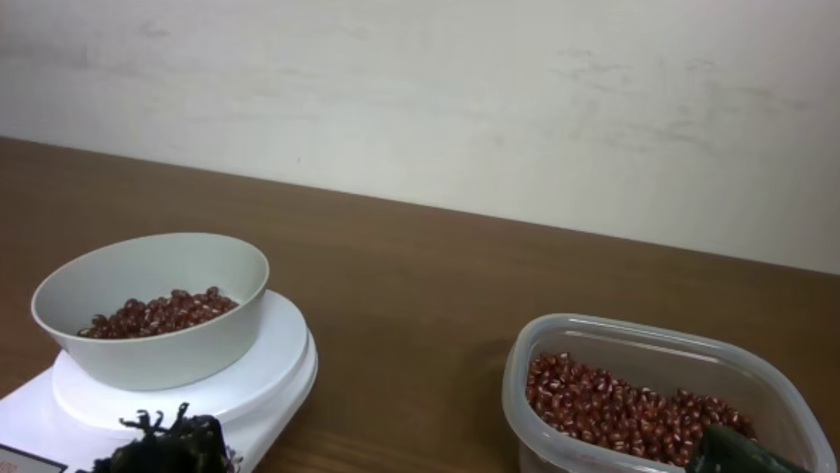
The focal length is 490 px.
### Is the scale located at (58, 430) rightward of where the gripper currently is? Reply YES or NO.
NO.

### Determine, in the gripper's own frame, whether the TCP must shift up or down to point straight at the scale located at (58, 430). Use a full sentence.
To aim directly at the scale located at (58, 430), the end effector must shift, in its own frame, down.

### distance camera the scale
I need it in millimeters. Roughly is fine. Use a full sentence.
Along the camera's viewing axis, the scale is 261 mm out.

